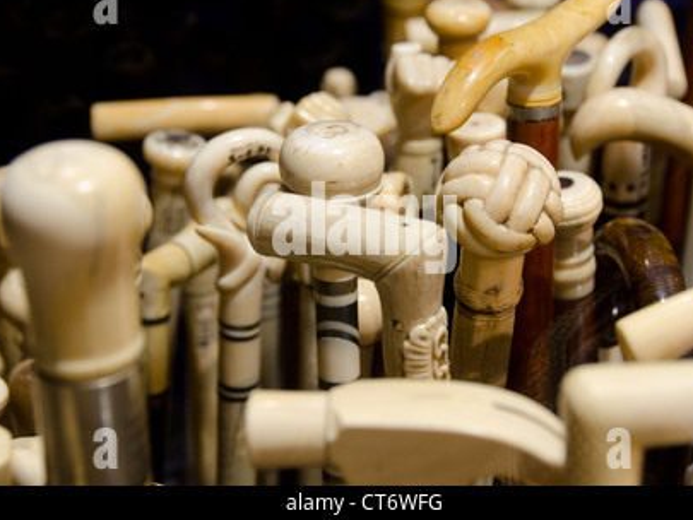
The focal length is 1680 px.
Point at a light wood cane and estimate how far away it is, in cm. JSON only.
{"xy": [233, 289], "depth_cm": 90.6}
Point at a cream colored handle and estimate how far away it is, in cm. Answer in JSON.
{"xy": [404, 426], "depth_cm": 65.9}
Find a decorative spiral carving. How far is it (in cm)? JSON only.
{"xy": [500, 199], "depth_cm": 75.9}
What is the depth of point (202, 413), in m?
1.021
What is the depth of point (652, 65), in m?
0.999
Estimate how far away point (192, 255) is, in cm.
96.1
